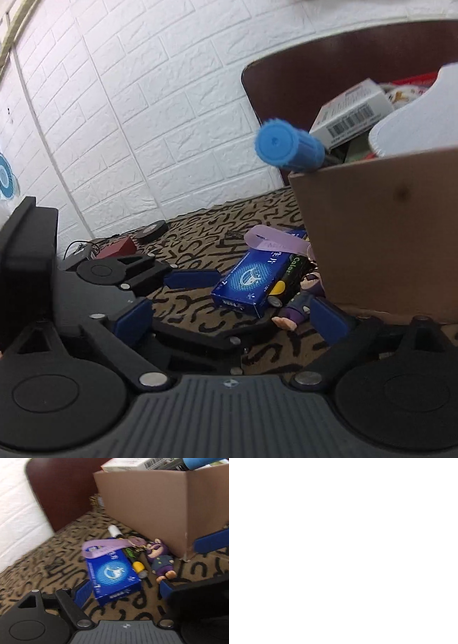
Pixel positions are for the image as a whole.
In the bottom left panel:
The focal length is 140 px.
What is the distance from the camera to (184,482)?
112 millimetres

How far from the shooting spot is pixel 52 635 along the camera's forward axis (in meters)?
0.049

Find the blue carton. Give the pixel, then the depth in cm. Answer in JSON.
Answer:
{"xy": [112, 574], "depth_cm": 16.4}

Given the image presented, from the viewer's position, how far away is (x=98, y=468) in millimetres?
393

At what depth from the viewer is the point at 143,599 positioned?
0.142 meters

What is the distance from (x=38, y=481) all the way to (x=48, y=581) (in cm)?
28.4

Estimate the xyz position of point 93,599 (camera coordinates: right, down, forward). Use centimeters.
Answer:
(-2.6, 5.7, 15.9)

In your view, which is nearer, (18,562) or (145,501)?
(145,501)

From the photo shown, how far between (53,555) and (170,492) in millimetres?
234

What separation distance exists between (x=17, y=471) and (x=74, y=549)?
0.947 ft

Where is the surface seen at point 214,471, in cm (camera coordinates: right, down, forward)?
(12.3, -10.1, 12.3)

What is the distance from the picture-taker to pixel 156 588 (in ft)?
0.483

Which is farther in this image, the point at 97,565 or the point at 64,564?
the point at 64,564

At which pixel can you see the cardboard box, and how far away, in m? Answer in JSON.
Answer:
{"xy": [169, 506], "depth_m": 0.147}

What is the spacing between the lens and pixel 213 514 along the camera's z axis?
156 millimetres

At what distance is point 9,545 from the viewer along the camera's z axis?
326 millimetres

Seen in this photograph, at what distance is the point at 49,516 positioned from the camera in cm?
37.0

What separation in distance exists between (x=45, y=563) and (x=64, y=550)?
4.7cm

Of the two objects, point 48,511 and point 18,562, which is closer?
point 18,562

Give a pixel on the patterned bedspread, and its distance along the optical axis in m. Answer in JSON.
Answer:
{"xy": [37, 563], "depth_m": 0.264}
